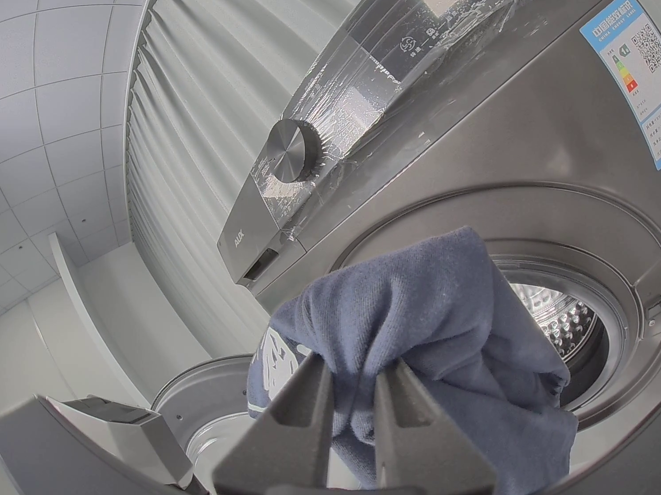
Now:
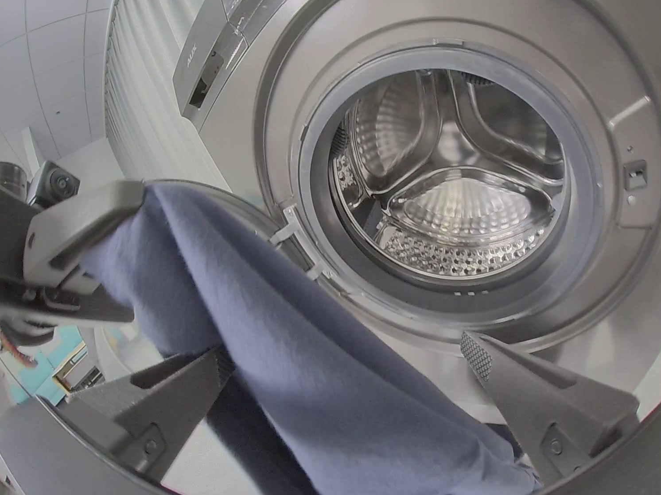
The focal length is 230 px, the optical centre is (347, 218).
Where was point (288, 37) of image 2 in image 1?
[347, 249]
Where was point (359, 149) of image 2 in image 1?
hidden
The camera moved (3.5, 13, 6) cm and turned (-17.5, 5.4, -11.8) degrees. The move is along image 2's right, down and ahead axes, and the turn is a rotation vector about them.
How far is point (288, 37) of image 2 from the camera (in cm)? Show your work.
Same point in image 1: (347, 249)
Lens distortion: too large to triangulate
Depth by eye ≈ 18.3 cm
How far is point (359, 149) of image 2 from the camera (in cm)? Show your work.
Same point in image 1: hidden, so can't triangulate
Depth by eye ≈ 55.1 cm
